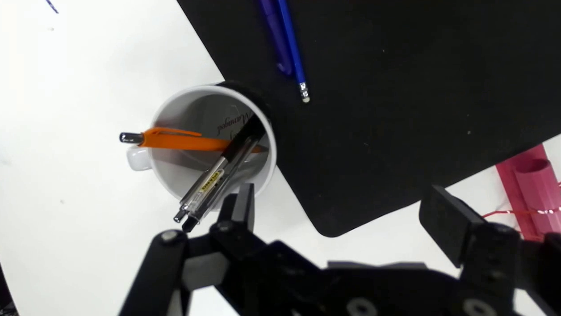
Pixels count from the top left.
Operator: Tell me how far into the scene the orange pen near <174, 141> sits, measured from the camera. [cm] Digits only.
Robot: 20.8
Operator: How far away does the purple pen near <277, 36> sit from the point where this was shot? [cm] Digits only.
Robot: 26.9
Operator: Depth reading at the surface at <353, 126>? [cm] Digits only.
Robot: 29.2
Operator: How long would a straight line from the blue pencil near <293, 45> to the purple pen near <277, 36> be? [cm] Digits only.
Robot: 1.6
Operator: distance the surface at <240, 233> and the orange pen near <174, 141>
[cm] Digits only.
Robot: 12.0
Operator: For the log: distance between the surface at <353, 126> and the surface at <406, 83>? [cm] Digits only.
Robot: 6.0
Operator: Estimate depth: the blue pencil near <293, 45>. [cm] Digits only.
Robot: 27.1
